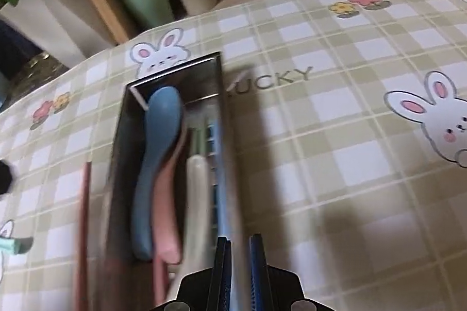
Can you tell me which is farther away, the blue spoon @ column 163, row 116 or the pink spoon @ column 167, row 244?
The blue spoon
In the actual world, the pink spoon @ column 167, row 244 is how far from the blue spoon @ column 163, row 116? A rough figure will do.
0.11 m
